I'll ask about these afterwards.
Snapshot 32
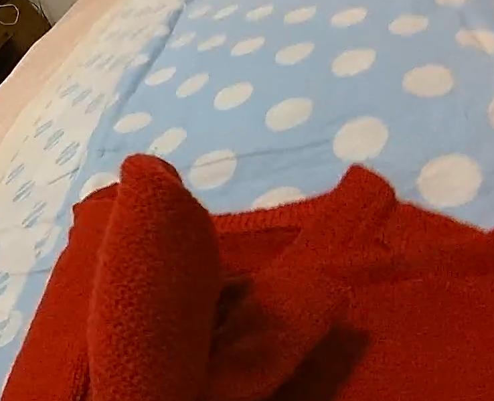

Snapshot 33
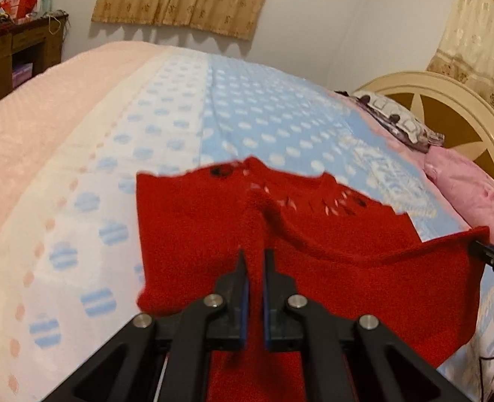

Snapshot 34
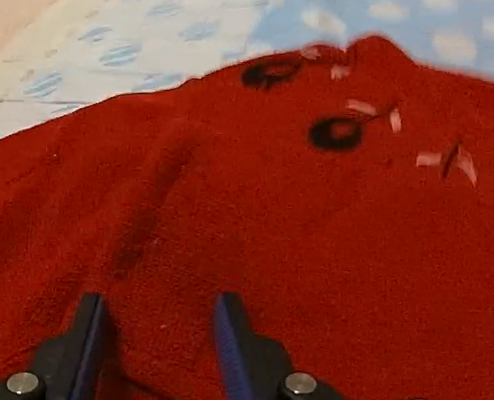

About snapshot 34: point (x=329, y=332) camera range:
116 millimetres
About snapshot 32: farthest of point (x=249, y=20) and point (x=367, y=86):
point (x=249, y=20)
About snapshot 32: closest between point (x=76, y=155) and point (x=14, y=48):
point (x=76, y=155)
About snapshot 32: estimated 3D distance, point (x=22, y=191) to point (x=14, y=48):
2041 millimetres
